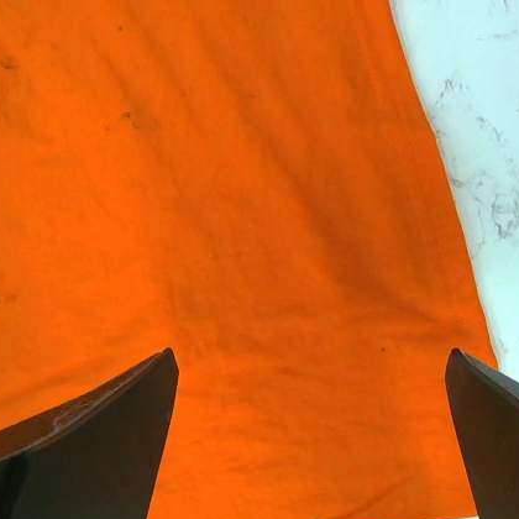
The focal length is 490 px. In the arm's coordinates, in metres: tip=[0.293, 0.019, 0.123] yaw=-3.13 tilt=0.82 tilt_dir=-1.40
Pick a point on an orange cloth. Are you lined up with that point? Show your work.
Orange cloth: at (209, 179)
Going straight down, the gripper lands at: (345, 325)
Error right in the picture ≈ -0.073 m
Error up in the picture ≈ 0.079 m
Picture right, in the arm's axes = (cos(yaw), sin(yaw)) = (cos(-3.13), sin(-3.13)) = (-1.000, -0.012)
Picture up, in the arm's axes = (-sin(yaw), cos(yaw)) = (0.012, -1.000)
Move = error right · picture right + error up · picture up = -0.073 · (-1.000, -0.012) + 0.079 · (0.012, -1.000) = (0.074, -0.078) m
Target = tip + move = (0.293, 0.019) + (0.074, -0.078) = (0.367, -0.059) m
Length of the move = √(0.074² + (-0.078)²) = 0.108 m
Lined up (within 0.02 m)? 0.108 ≥ 0.02, so no
